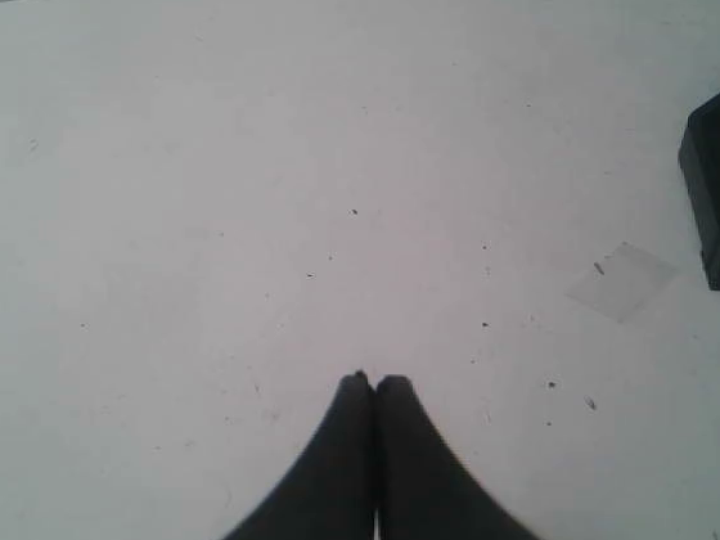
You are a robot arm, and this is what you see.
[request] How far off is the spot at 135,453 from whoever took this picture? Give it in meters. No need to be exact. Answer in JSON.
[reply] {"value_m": 0.28}
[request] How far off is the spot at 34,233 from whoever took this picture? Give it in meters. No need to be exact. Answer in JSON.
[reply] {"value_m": 0.41}
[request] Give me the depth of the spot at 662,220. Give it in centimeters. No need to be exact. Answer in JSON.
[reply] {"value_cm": 36}
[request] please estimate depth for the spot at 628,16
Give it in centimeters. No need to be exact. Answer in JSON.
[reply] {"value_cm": 52}
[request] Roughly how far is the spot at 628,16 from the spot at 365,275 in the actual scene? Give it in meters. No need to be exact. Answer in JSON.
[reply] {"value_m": 0.35}
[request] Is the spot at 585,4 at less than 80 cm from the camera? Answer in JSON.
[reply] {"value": true}
